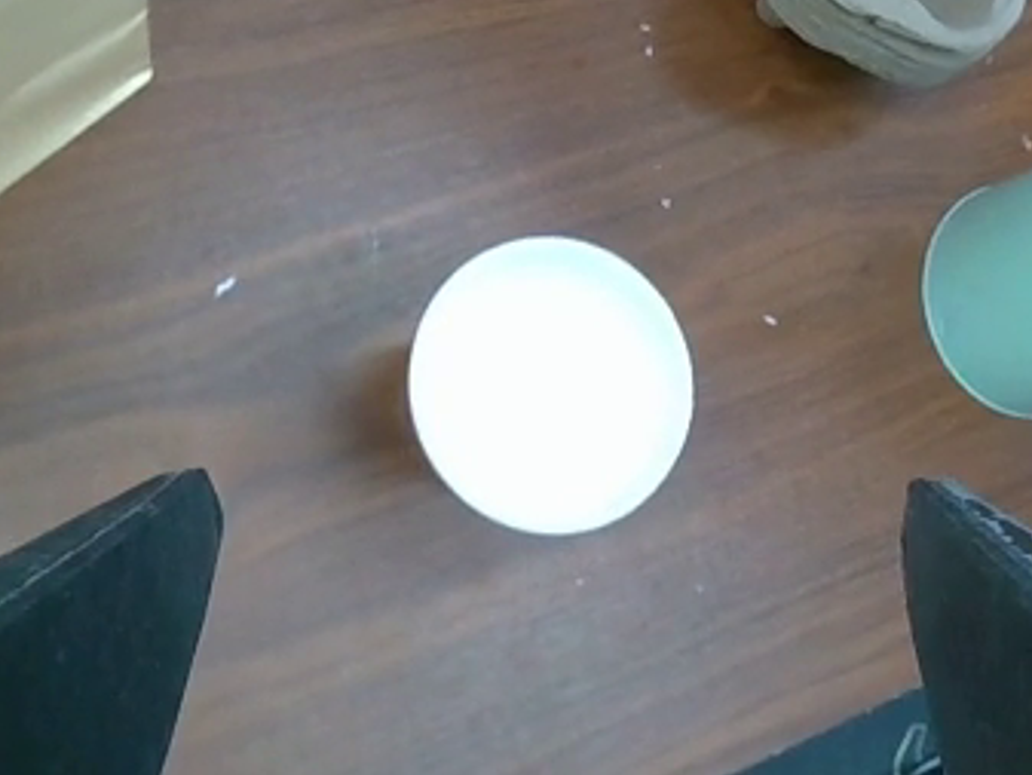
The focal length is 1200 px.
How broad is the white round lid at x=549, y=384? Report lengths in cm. ~8.8 cm
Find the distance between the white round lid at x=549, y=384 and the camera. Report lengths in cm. ~35.8 cm
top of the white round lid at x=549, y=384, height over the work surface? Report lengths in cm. ~9.5 cm
